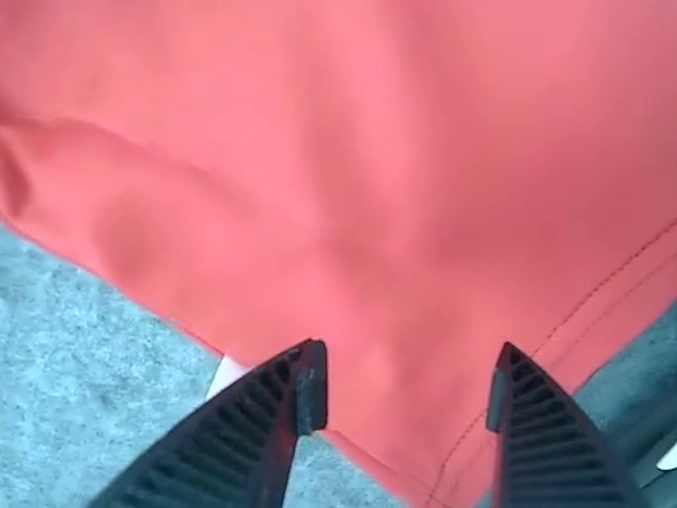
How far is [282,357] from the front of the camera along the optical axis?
4.81 inches

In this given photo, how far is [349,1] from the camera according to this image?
0.472 feet

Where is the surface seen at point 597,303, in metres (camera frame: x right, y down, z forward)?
(0.077, 0.015, 0.172)

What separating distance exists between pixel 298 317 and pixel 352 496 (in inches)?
2.86

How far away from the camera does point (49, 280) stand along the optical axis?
0.176 metres

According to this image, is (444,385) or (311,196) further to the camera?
(444,385)

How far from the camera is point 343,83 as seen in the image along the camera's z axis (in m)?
0.151

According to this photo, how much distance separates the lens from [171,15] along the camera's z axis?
147 millimetres

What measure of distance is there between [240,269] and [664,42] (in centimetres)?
12.7

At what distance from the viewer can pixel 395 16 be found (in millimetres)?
145

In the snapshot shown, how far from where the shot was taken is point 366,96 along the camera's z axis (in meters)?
0.152

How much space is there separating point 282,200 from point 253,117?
0.076ft

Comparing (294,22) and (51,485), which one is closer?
(294,22)

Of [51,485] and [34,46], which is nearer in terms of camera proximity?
[34,46]

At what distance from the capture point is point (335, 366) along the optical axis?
0.606 feet

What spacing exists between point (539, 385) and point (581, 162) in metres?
0.072

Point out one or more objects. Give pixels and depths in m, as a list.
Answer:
- red shirt (370,145): 0.157 m

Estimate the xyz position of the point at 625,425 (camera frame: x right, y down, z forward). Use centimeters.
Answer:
(9.4, 5.6, 18.9)
